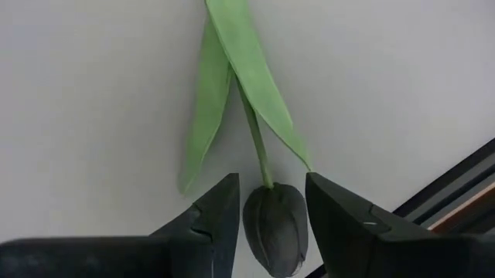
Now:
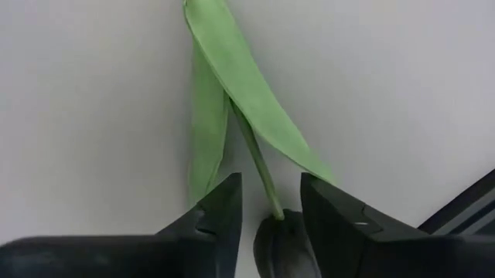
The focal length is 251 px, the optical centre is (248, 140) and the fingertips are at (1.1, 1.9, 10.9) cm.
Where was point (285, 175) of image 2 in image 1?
[275, 153]
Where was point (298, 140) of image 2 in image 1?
[285, 116]
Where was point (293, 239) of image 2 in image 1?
[281, 207]
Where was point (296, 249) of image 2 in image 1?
[284, 217]
